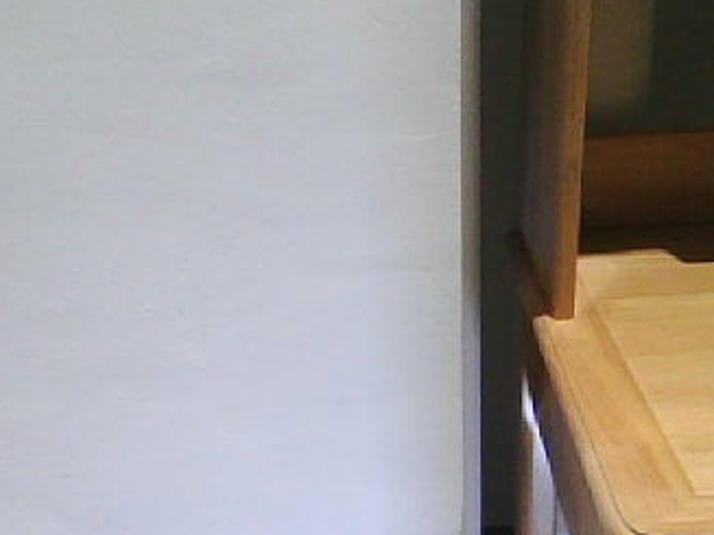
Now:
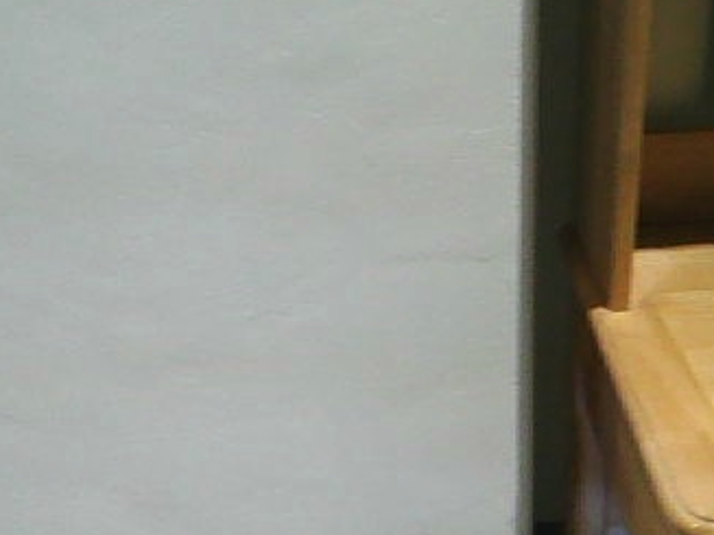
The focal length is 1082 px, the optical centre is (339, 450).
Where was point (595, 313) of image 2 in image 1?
[539, 322]
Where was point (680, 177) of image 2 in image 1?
[623, 182]
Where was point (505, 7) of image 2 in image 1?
[442, 10]
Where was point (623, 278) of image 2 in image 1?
[567, 285]
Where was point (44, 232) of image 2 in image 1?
out of view
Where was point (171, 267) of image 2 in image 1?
[104, 277]
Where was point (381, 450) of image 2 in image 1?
[324, 462]
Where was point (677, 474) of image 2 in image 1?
[620, 488]
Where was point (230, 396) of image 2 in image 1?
[169, 408]
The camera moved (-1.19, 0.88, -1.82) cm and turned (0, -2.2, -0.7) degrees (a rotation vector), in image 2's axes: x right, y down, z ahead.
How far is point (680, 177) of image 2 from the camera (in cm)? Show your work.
Same point in image 1: (623, 182)
Lens distortion: small
Corrected for the turn = (623, 182) rotated by (0, 2.2, 0.7) degrees = (671, 183)
Shift in x = 671 - 680 = -9 px, too small to triangulate
Estimated depth ~ 94.8 cm
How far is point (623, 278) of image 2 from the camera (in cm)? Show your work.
Same point in image 1: (567, 285)
Lens distortion: small
Corrected for the turn = (567, 285) rotated by (0, 2.2, 0.7) degrees = (613, 287)
Shift in x = 613 - 623 = -10 px
Pixels from centre = 613 - 339 = 274 px
Depth = (focal length * move right - pixels from centre * move ahead) / shift = (1082 * (-1.19) - 274 * (-1.82)) / (-10) = (-1287.58 - (-498.68)) / (-10) = -788.9 / (-10) = 78.9 cm
